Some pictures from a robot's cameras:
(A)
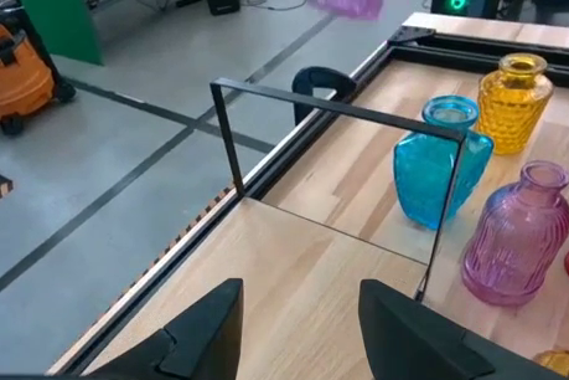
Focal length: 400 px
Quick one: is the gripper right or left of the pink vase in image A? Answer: Left
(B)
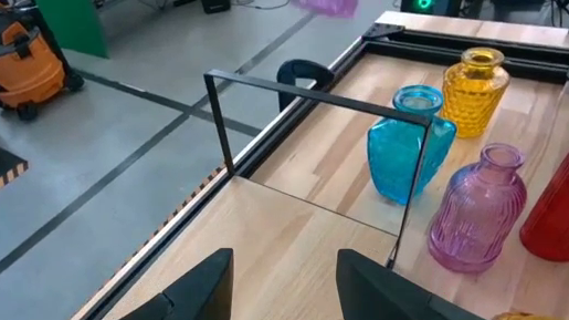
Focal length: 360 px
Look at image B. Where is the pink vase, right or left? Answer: Right
